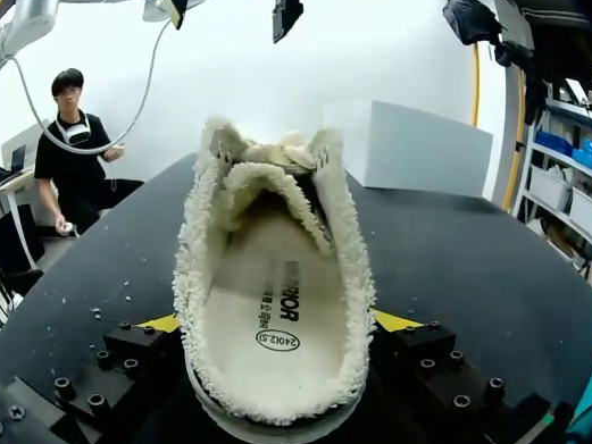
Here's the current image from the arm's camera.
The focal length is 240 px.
Measured from the camera, point [291, 94] is 1288 millimeters away.
Measured from the camera, point [136, 109] is 1165 millimeters away.
Comparing point [277, 287] and point [284, 65], the smaller distance from the camera belongs to point [277, 287].
